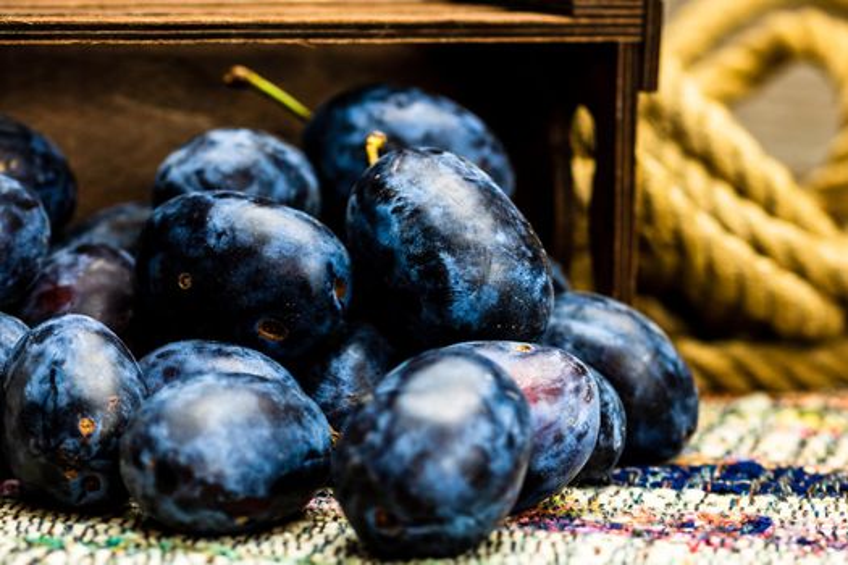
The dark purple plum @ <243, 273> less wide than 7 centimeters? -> Yes.
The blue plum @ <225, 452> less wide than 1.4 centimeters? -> No.
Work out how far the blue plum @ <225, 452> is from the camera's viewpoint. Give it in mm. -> 354 millimeters.
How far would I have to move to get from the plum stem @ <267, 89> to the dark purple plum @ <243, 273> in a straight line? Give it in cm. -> 10.5 centimeters.
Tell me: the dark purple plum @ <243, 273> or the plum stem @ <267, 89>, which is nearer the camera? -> The dark purple plum.
